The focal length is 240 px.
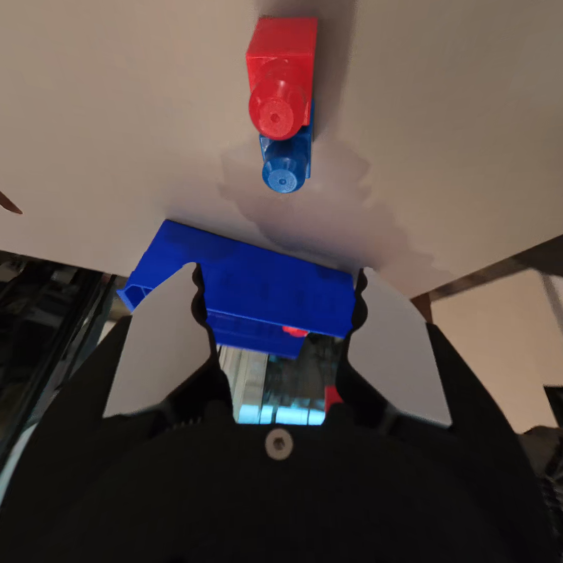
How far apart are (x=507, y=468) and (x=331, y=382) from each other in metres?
3.113

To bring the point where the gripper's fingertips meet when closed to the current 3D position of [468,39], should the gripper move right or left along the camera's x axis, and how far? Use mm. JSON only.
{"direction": "right", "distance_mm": 96}

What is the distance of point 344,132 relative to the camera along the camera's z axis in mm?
170

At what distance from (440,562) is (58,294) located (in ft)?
7.667

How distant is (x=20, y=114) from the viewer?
18.6 centimetres

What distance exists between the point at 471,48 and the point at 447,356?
161 mm

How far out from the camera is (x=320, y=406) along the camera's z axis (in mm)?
3287

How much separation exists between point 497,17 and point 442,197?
11.8 cm

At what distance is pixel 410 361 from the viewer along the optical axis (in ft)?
0.239

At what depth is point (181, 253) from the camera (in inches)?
10.60

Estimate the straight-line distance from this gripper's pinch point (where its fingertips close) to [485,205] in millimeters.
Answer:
206

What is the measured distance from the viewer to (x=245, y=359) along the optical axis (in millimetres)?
4333

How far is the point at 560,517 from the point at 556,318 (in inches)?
73.22

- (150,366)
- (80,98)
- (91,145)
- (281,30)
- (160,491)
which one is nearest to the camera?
(160,491)

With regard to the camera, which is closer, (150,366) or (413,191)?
(150,366)

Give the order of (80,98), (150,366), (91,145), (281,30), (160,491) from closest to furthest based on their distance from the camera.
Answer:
(160,491) → (150,366) → (281,30) → (80,98) → (91,145)

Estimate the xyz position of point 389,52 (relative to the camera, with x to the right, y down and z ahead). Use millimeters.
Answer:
(59, -125, 128)

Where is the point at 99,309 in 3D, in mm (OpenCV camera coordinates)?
(-1217, 187, 1577)

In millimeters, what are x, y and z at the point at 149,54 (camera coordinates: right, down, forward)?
(-79, -136, 142)

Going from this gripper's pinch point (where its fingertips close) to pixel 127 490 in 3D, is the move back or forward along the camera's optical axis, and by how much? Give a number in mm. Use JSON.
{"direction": "back", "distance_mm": 101}

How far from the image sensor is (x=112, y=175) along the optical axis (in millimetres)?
233

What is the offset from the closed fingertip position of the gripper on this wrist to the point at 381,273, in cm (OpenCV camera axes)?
(14.5, -0.2, 19.7)

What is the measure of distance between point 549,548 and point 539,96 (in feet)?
0.692

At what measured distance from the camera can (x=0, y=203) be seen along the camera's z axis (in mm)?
297

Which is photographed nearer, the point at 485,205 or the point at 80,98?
the point at 80,98

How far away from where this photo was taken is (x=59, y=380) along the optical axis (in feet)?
4.511

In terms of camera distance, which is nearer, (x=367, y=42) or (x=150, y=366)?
(x=150, y=366)
